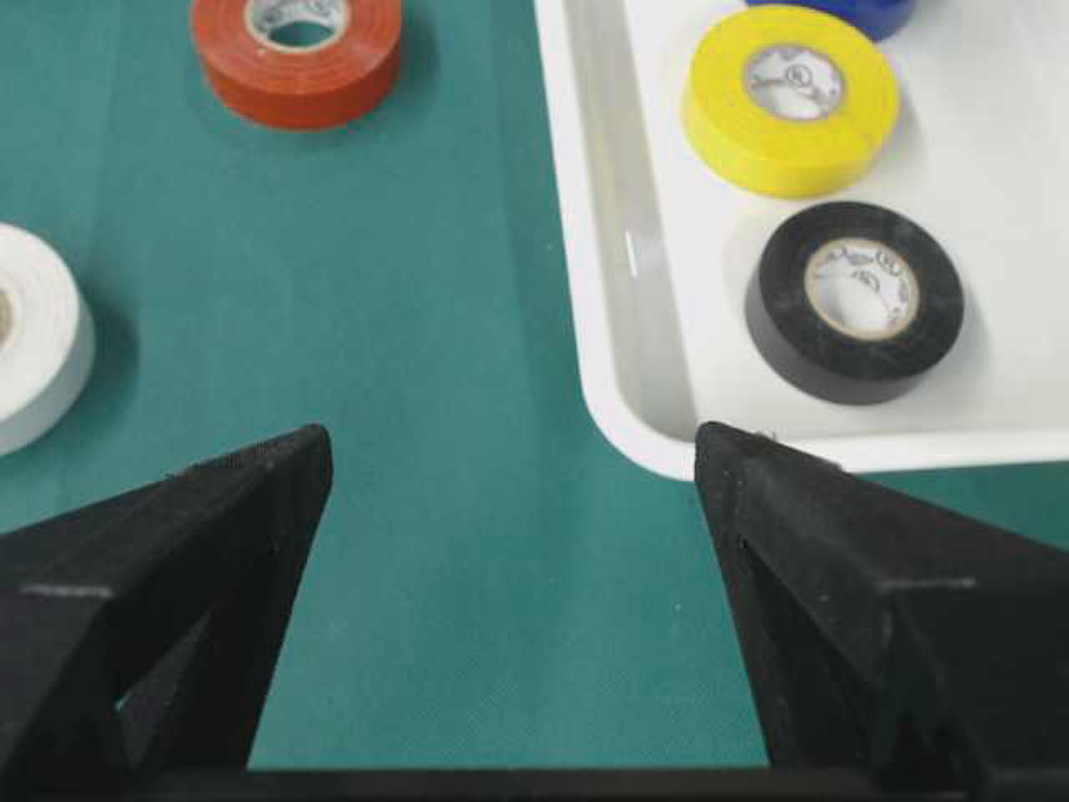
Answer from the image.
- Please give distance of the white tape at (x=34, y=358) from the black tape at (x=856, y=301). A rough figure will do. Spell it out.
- Ten inches
